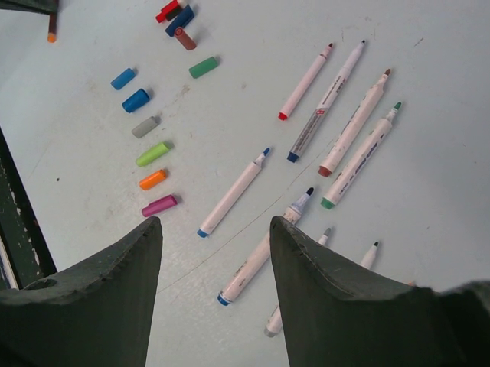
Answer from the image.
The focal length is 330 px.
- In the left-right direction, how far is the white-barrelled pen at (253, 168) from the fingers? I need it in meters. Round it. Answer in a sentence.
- Relative to the jaws, the side-to-side position of the white-barrelled pen at (253, 168) is 0.04 meters to the right.
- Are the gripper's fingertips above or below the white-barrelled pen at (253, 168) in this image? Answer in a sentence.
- In the image, the gripper's fingertips are below the white-barrelled pen at (253, 168).
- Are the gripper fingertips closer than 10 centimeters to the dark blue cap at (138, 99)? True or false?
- False.
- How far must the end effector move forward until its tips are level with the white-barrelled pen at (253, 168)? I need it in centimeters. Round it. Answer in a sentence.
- The along-axis distance from the fingertips to the white-barrelled pen at (253, 168) works out to 14 centimeters.
